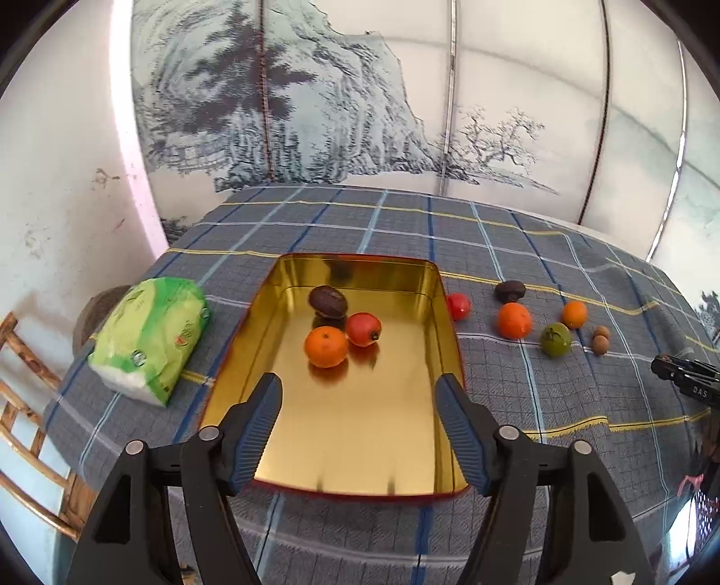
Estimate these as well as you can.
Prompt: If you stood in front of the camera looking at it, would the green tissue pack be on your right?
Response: Yes.

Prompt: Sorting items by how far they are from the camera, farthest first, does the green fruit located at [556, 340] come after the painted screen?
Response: Yes.

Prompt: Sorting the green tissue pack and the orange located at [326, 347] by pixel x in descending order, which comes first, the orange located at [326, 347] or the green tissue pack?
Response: The orange.

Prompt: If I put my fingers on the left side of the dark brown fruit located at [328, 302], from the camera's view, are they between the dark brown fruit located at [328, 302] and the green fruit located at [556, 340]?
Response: No.

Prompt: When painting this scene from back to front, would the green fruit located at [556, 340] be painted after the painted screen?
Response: Yes.

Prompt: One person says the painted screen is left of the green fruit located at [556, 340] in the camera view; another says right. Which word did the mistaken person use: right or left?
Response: Right.

